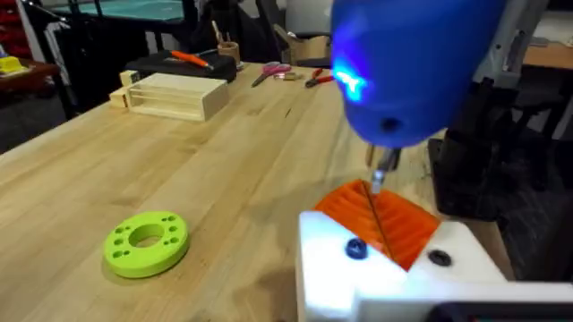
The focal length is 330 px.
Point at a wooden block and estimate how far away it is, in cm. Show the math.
Location: (183, 97)
Edges: (127, 91), (227, 102)
Size in the image = sqrt((227 - 127)^2 + (102 - 91)^2) = 101 px
True size ≈ 21.1 cm
Depth = focal length * true size / size in the image = 330 * 21.1 / 101 = 68.9 cm
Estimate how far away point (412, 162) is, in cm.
52.7
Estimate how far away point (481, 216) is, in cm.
41.2
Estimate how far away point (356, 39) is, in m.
0.084
